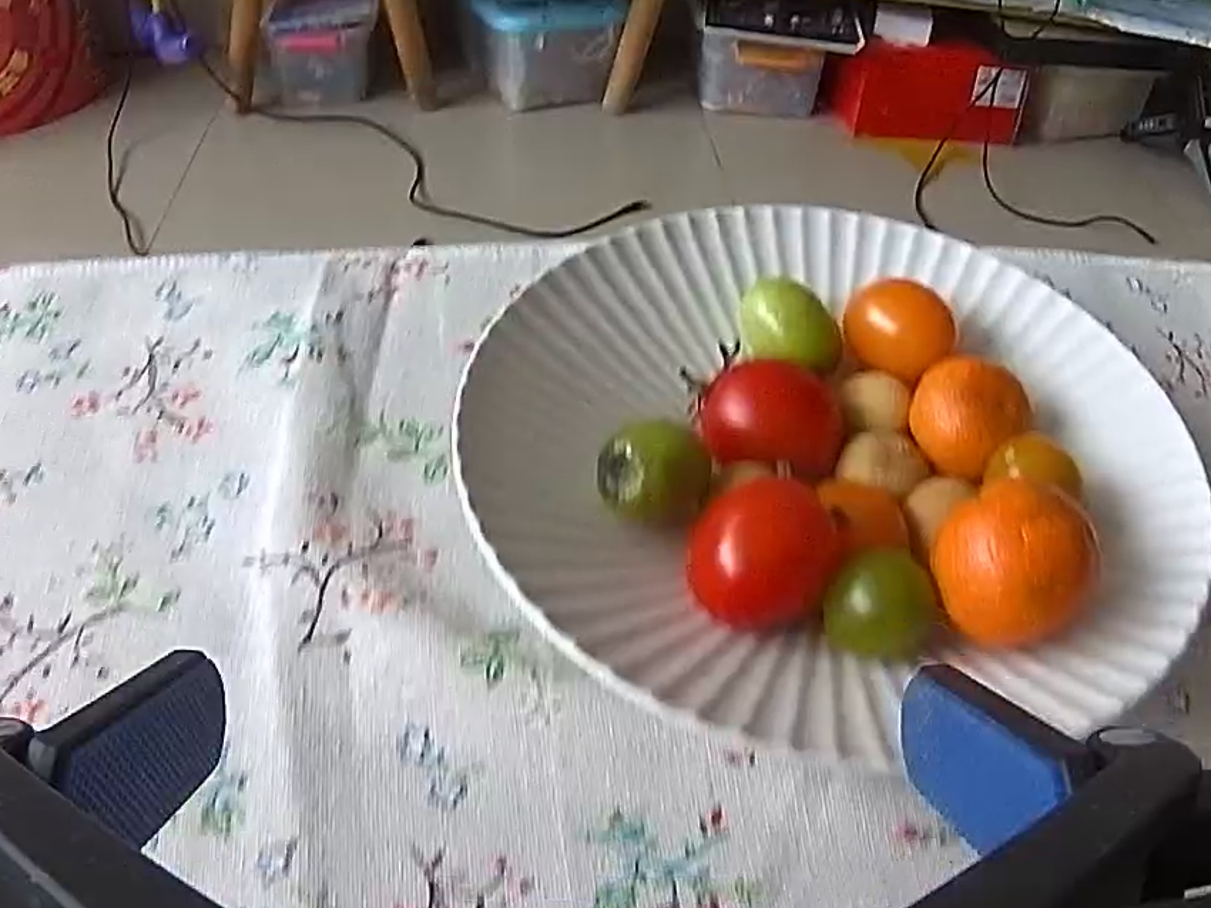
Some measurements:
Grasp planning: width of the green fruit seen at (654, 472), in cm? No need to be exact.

3

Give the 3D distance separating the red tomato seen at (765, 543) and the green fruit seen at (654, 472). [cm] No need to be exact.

4

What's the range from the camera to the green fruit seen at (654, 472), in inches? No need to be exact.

10

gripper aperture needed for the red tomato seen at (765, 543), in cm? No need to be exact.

4

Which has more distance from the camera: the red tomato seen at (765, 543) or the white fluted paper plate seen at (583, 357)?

white fluted paper plate

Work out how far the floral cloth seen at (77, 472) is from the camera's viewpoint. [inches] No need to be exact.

12

